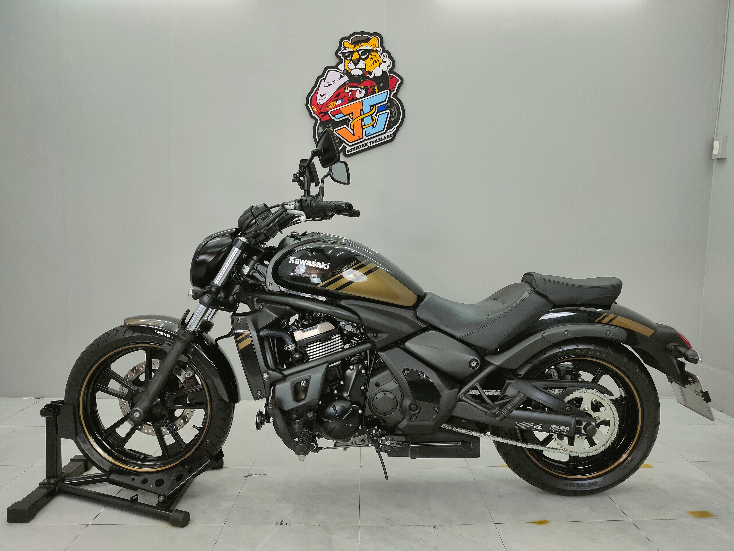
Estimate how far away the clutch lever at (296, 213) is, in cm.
213.0
